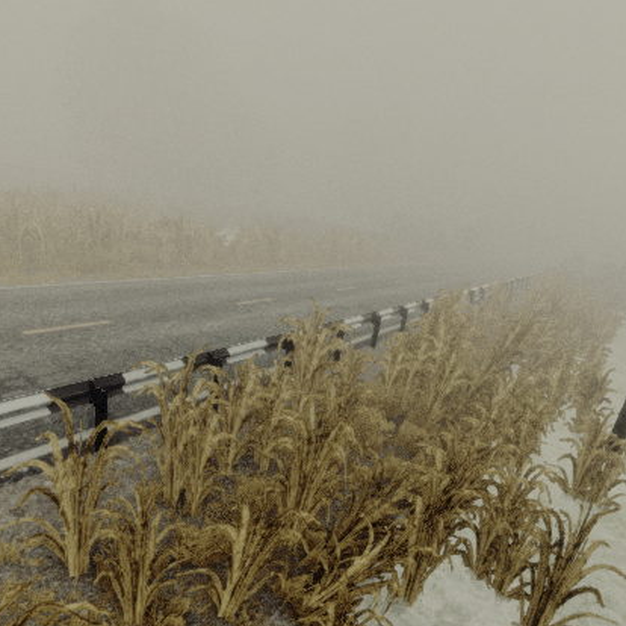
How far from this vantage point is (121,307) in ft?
39.1

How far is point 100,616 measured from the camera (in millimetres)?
3769

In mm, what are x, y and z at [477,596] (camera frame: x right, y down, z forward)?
(1955, 3371, 5249)

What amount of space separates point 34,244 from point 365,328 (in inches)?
456

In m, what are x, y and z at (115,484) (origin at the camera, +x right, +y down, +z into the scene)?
(-1.70, 1.50, 4.18)

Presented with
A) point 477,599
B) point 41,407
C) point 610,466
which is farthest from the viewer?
point 610,466

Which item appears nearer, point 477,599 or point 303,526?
point 303,526

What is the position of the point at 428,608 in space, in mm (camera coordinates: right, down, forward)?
(1299, 3315, 4972)

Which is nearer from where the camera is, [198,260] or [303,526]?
[303,526]

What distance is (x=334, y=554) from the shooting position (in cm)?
500

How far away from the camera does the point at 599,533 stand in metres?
6.93

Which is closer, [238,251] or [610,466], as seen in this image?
[610,466]

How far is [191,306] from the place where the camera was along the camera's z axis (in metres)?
13.1

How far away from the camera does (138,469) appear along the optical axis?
600 cm

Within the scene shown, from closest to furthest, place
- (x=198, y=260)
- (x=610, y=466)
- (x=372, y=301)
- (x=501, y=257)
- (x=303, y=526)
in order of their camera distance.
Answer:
1. (x=303, y=526)
2. (x=610, y=466)
3. (x=372, y=301)
4. (x=198, y=260)
5. (x=501, y=257)

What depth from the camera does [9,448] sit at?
19.0 feet

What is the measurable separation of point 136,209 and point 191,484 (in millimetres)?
27161
